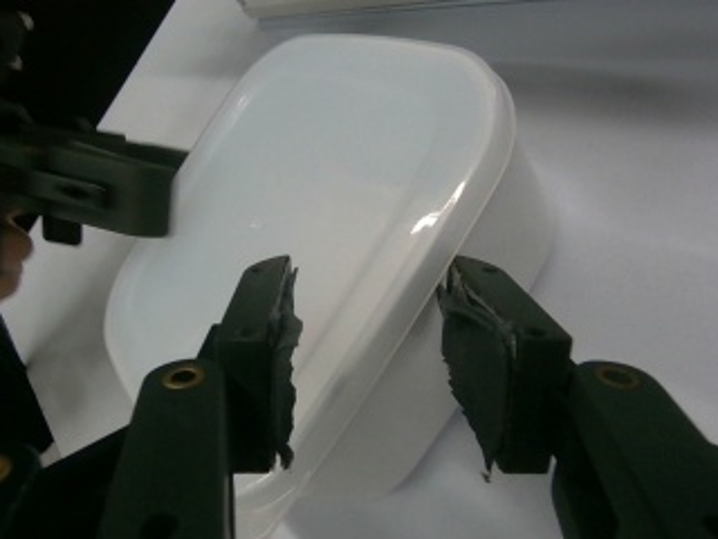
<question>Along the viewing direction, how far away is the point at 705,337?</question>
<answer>0.125 m</answer>
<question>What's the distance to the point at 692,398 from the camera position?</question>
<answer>0.121 m</answer>
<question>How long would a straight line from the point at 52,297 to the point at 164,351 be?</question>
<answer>0.277 m</answer>
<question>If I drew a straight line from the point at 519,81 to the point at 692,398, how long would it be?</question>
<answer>0.121 m</answer>
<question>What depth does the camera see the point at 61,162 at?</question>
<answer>0.150 m</answer>
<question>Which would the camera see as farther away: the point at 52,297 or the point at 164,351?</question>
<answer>The point at 52,297</answer>
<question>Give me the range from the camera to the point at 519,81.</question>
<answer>0.185 m</answer>
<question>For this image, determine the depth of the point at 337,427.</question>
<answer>0.094 m</answer>
